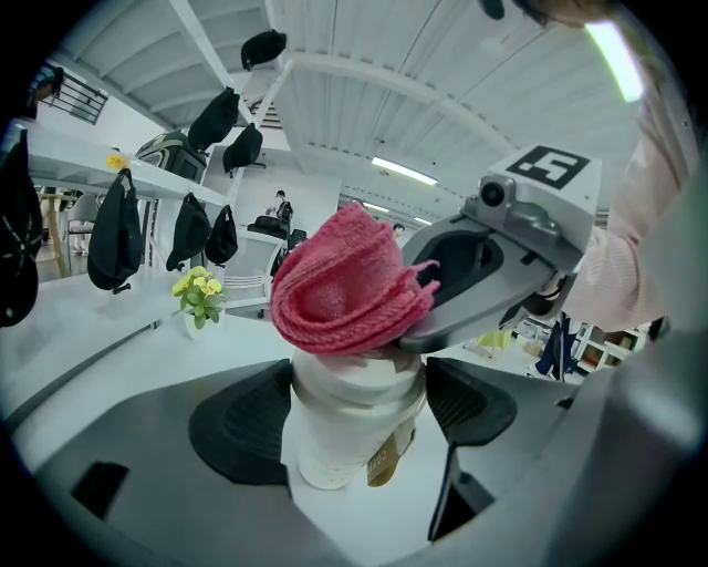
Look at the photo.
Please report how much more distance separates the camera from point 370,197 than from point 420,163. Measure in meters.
2.05 metres farther.
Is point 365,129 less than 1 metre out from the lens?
no
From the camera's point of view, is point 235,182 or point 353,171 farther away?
Point 353,171 is further away.
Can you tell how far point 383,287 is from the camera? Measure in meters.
0.08 metres from the camera.
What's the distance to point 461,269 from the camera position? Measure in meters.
It's roughly 0.13 metres from the lens.
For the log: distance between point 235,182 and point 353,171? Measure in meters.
3.75 metres or so.
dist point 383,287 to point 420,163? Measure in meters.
Straight line: 3.68 metres.
